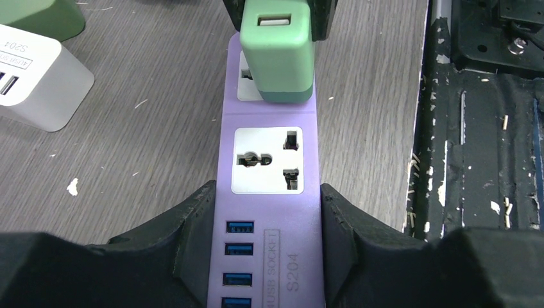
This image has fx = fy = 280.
Query: Let me know the depth of the purple power strip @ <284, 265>.
(A) 0.557 metres (B) 0.196 metres (C) 0.116 metres (D) 0.330 metres
Result: C
Query: Quick sanity check: is the white adapter @ <46, 79> closer than 0.079 metres to the end effector tips?
(A) No (B) Yes
Result: A
Query: The green plug @ <278, 48>: nearer than 0.041 metres to the end effector's fingertips?
(A) No (B) Yes
Result: A
